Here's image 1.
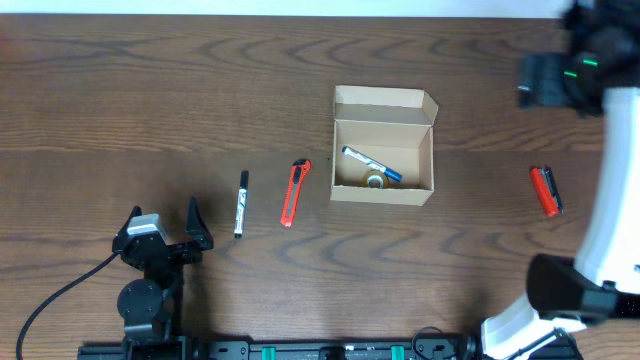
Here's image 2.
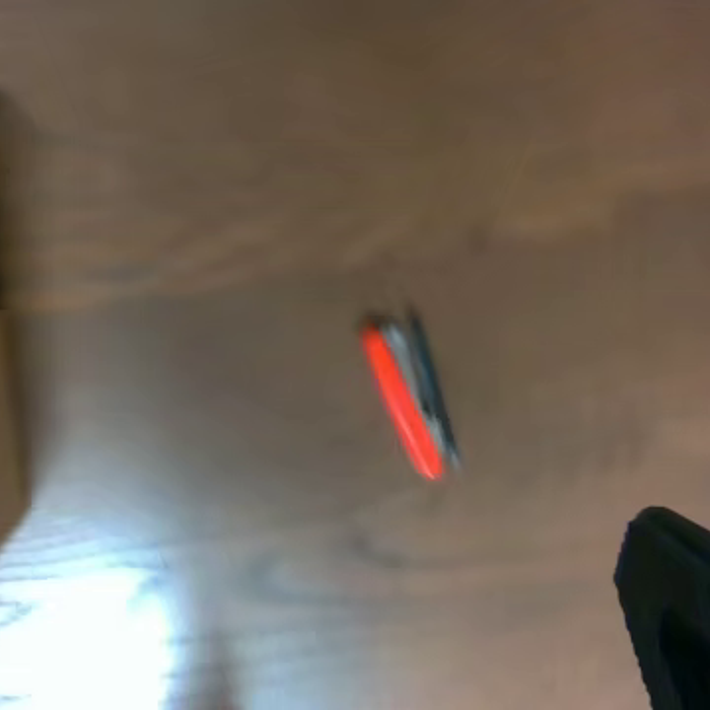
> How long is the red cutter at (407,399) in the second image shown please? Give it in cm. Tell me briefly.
11.7 cm or so.
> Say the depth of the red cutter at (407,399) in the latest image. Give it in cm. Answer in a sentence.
The red cutter at (407,399) in the latest image sits about 41.9 cm away.
